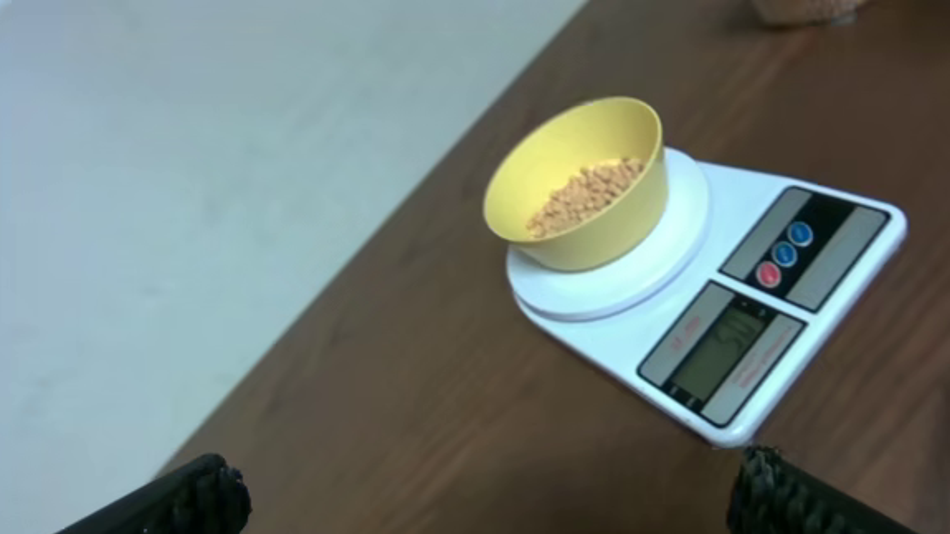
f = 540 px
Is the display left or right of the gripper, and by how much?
4.1 inches to the right

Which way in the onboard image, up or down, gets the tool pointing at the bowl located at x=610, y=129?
up

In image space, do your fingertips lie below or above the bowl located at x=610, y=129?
below

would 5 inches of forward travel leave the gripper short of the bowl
yes

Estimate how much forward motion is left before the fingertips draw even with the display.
5.9 inches

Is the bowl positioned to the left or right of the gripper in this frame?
right

